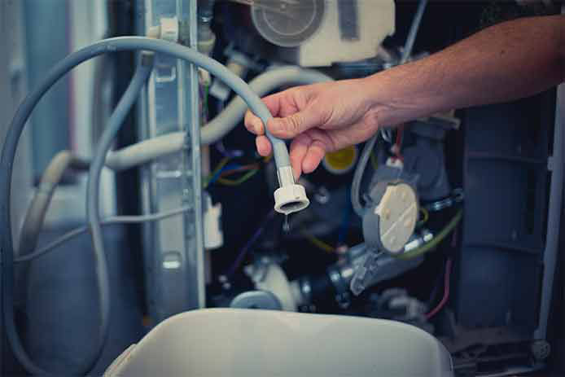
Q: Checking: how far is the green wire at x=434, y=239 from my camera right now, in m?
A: 1.415
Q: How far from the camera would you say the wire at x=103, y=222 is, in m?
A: 1.347
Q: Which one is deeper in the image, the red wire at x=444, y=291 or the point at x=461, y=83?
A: red wire at x=444, y=291
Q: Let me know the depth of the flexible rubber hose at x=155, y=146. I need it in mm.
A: 1311
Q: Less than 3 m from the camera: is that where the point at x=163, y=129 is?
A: yes
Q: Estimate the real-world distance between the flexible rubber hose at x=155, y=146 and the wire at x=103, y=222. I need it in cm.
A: 13.7
